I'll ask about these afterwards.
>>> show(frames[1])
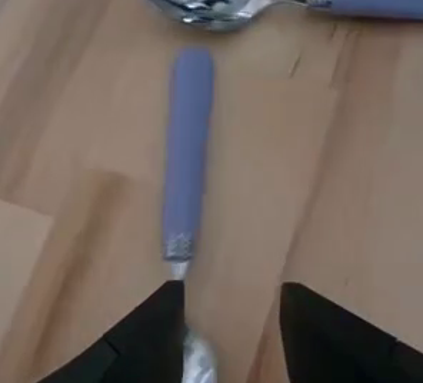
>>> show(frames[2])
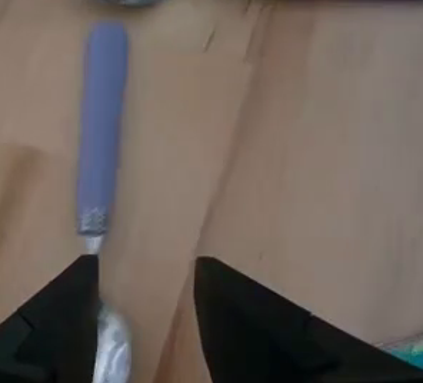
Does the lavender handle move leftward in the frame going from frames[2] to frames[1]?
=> No.
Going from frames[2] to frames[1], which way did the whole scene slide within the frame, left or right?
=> Right.
